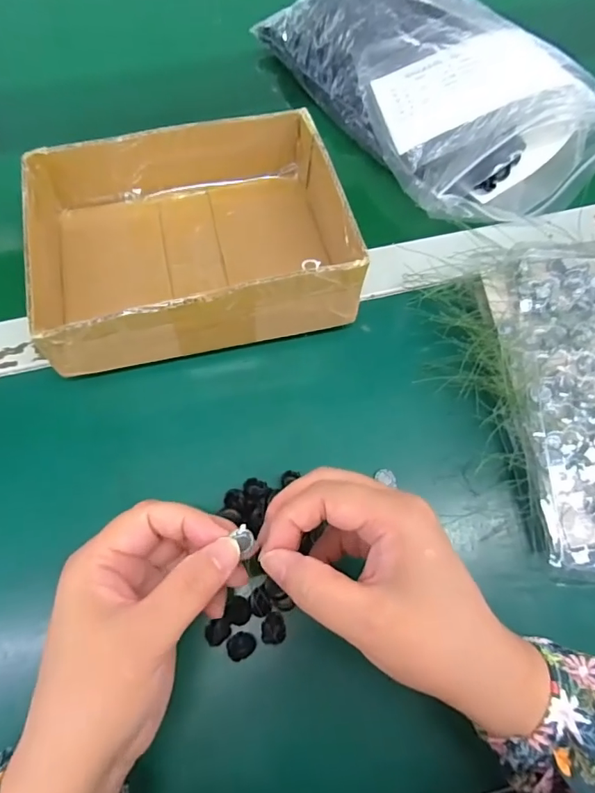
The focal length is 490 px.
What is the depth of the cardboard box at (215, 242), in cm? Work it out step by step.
Opposite edges: (25, 299), (364, 242)
Actual size: about 23.8 cm
Apparent size = sqrt((364 - 25)^2 + (299 - 242)^2) = 344 px
Depth = focal length * actual size / apparent size = 490 * 23.8 / 344 = 33.9 cm
